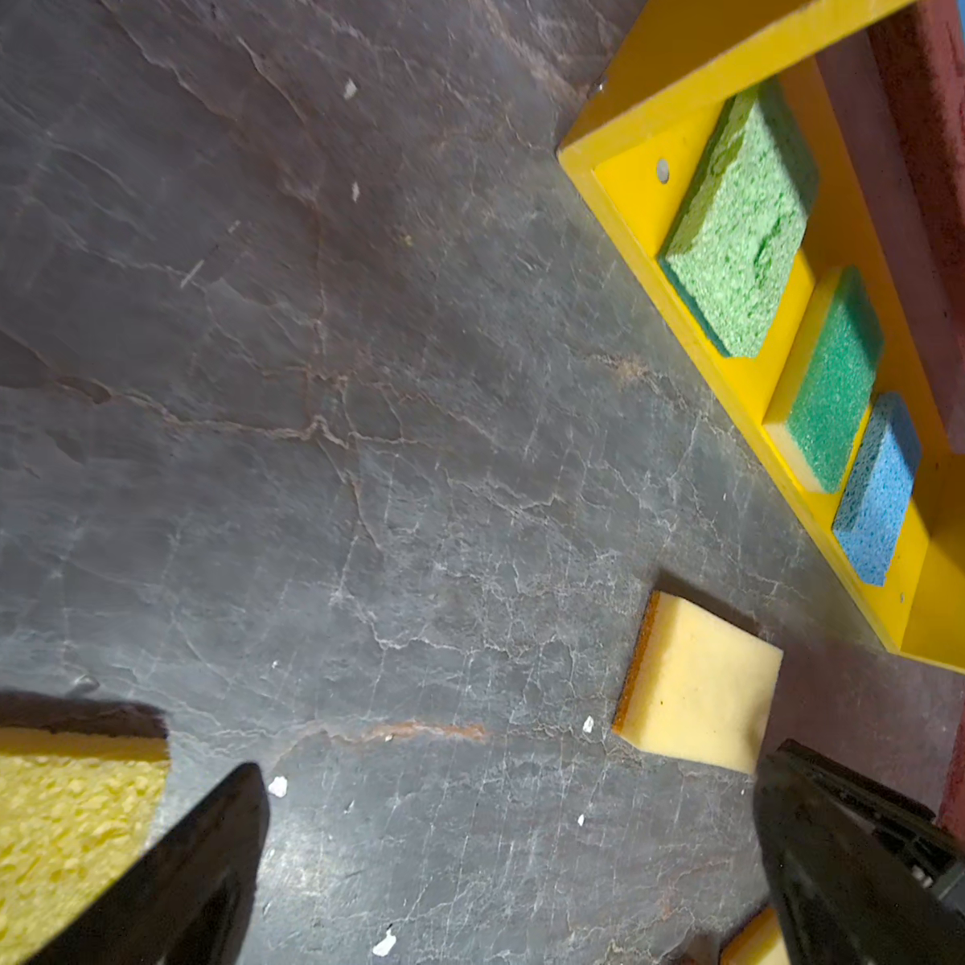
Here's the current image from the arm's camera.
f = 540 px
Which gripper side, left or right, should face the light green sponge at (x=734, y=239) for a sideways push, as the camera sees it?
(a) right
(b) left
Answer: (a)
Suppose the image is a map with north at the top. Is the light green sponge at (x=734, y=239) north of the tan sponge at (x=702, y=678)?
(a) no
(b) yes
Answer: (b)
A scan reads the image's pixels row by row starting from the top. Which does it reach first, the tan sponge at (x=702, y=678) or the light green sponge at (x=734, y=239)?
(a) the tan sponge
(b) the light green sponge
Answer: (b)
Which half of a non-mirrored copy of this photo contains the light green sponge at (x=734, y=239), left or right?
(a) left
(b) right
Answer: (b)
